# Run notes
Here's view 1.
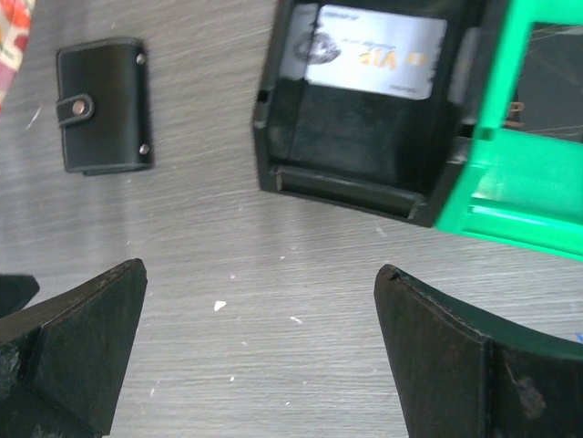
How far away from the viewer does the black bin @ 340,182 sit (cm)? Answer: About 26 cm.
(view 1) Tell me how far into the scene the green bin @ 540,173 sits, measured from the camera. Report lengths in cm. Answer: About 28 cm.
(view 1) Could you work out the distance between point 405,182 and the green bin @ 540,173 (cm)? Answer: About 9 cm.
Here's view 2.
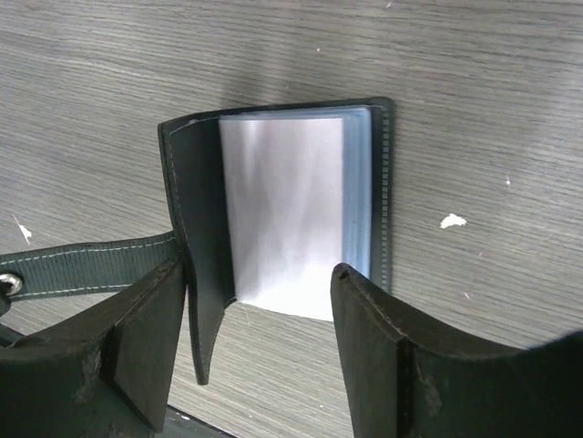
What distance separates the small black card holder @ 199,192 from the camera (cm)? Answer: About 16 cm.
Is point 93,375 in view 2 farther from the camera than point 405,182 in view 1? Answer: No.
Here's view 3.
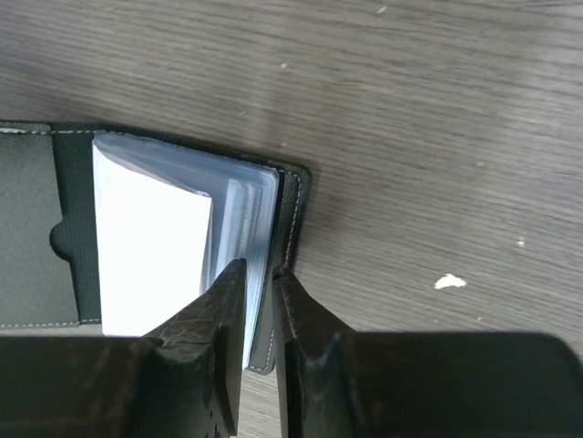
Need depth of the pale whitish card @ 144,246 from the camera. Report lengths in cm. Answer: About 15 cm.
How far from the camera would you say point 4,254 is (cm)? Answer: About 15 cm.
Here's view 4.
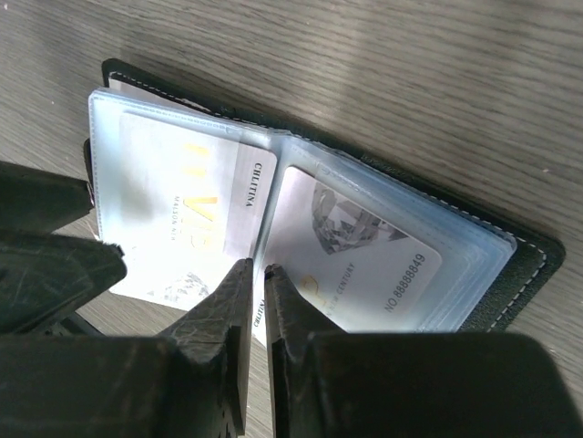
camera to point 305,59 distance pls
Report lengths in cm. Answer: About 12 cm.
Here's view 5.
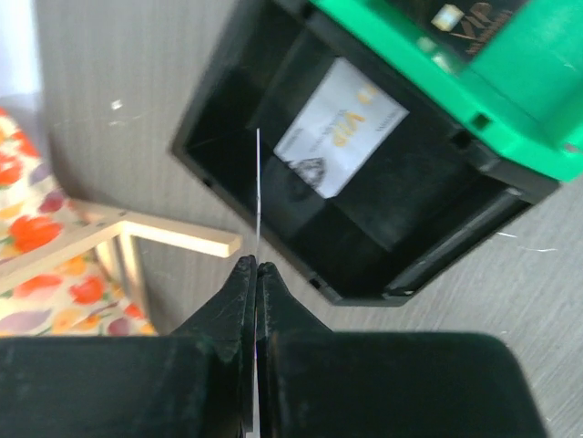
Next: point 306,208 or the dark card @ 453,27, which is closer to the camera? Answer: The dark card @ 453,27.
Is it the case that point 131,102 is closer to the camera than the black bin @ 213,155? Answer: No.
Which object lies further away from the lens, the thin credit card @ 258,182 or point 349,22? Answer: The thin credit card @ 258,182.
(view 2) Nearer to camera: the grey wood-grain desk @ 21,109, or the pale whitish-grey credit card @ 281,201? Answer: The pale whitish-grey credit card.
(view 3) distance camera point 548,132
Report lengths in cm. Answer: About 12 cm.
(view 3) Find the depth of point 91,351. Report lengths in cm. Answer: About 3 cm.
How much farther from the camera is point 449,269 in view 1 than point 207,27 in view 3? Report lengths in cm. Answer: 16 cm.
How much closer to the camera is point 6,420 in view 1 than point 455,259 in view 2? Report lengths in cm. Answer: 12 cm.
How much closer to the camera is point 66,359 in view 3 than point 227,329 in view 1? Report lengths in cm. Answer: 29 cm.
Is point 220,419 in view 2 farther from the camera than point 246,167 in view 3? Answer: Yes.
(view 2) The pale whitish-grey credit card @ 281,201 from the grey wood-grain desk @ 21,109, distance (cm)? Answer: About 18 cm.
